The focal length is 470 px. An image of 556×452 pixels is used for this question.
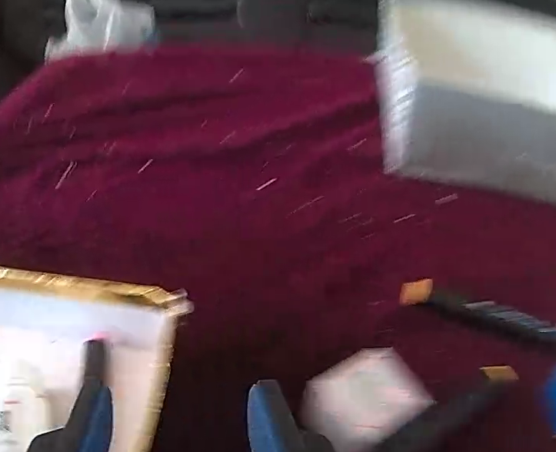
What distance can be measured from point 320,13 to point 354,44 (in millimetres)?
125

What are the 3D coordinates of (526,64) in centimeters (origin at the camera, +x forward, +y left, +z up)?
(46.0, -28.5, 18.2)

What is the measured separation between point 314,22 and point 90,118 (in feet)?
3.190

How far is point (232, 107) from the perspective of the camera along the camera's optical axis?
460 mm

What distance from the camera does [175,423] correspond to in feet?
0.714

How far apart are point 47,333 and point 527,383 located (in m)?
0.287

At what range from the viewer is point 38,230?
0.322 metres

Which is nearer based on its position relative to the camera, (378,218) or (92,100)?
(378,218)

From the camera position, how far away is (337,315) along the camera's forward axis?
277 millimetres

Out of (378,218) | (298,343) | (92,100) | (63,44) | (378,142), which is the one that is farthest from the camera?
(63,44)

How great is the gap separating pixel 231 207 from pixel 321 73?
0.260 metres

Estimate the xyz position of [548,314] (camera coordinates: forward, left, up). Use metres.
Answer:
(0.289, -0.192, -0.053)

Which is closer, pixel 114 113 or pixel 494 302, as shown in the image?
pixel 494 302

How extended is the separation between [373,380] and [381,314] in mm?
87

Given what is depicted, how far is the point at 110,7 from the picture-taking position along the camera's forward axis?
1040mm

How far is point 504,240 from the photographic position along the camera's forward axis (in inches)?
13.43

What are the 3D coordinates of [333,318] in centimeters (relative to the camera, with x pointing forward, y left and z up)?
(27.6, -3.3, -5.3)

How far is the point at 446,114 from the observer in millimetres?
348

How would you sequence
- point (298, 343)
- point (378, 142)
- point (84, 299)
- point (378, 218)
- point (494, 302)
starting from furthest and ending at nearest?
point (378, 142) → point (378, 218) → point (494, 302) → point (298, 343) → point (84, 299)

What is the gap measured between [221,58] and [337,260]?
35.1 centimetres

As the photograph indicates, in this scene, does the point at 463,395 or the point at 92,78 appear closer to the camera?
the point at 463,395

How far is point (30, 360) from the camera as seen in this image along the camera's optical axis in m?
0.230

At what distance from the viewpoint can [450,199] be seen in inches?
14.69
